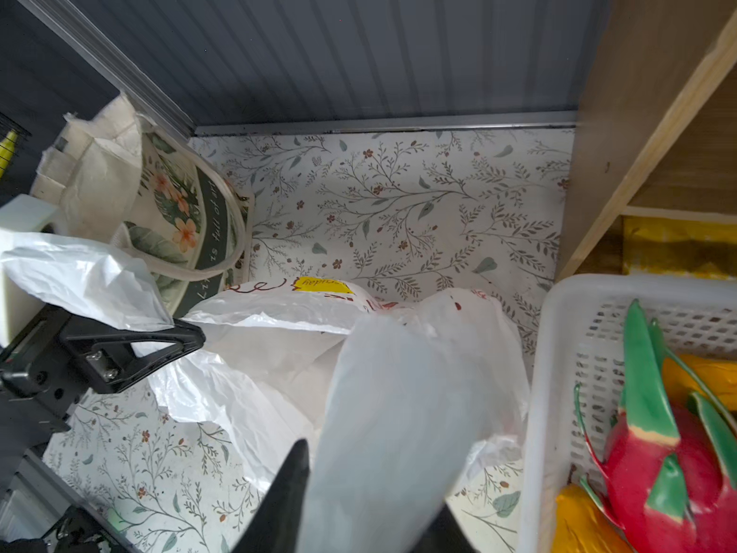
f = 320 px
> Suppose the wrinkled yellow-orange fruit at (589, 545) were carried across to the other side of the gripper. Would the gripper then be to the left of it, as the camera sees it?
no
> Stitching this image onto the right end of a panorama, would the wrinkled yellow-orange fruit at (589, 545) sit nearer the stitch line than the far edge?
no
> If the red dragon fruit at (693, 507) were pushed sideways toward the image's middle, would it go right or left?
left
